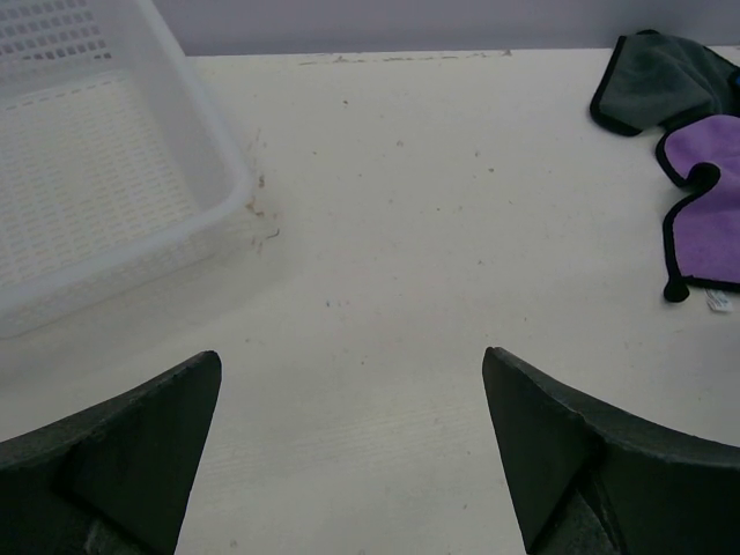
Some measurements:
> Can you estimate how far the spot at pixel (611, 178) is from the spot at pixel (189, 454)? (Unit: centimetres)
54.8
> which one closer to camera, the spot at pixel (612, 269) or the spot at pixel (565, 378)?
spot at pixel (565, 378)
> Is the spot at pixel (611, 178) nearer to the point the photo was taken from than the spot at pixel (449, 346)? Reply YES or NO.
NO.
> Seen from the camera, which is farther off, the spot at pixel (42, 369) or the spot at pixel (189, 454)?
spot at pixel (42, 369)
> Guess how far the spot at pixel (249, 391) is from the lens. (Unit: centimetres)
37.0
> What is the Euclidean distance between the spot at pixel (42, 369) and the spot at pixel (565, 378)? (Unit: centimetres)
44.3
